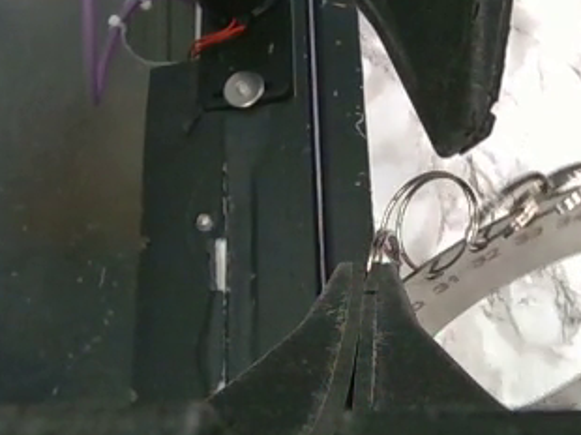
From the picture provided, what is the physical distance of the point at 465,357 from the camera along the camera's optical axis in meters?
0.42

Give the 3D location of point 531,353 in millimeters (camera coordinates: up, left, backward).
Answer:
(-78, -137, -410)

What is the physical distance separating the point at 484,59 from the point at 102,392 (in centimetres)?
42.4

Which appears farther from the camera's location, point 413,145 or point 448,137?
point 413,145

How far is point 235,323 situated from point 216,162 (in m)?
0.12

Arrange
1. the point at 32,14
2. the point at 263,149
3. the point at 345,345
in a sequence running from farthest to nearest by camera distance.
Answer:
1. the point at 32,14
2. the point at 263,149
3. the point at 345,345

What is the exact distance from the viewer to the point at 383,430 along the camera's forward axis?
0.03 meters

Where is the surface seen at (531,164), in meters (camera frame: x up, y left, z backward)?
(0.034, -0.152, -0.450)

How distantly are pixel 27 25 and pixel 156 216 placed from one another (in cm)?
23.1

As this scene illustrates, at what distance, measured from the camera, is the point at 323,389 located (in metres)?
0.09

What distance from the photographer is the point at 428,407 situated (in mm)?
76

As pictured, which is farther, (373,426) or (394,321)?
(394,321)

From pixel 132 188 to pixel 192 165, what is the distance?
0.05 metres

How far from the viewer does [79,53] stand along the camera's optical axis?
0.61 metres

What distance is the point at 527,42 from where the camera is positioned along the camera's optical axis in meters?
0.48

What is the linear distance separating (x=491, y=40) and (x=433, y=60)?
1.2cm

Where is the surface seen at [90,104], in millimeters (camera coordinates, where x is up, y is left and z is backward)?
(87, 150, -583)

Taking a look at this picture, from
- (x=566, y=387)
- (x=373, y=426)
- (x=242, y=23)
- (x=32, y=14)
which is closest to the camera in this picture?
(x=373, y=426)

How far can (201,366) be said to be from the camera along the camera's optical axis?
47.5 centimetres

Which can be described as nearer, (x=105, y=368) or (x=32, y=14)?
(x=105, y=368)

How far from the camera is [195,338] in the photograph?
483 mm

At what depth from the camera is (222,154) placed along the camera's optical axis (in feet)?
1.73

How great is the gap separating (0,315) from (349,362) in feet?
1.61
